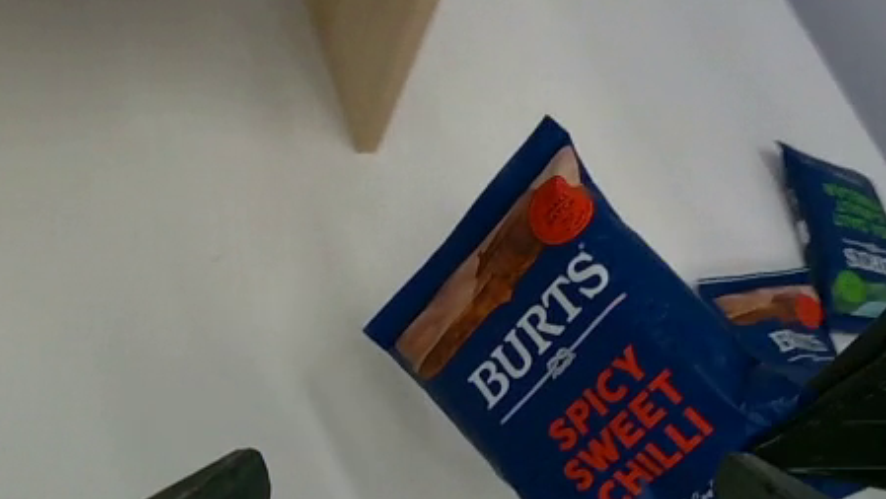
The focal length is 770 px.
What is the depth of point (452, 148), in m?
0.57
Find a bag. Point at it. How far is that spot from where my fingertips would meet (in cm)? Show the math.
Where the fingertips would meet: pixel (496, 464), depth ≈ 14.9 cm
Bag: pixel (571, 356), depth ≈ 31.6 cm
Forward = object depth - fingertip depth = 31.6 - 14.9 = 16.7 cm
Right of the fingertips ≈ 2.9 cm
Down from the fingertips ≈ -2.3 cm
Total distance = sqrt(forward^2 + right^2 + down^2) = sqrt(16.7^2 + 2.9^2 + (-2.3)^2) = 17.1 cm
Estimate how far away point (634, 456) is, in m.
0.31
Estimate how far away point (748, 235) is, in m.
0.67
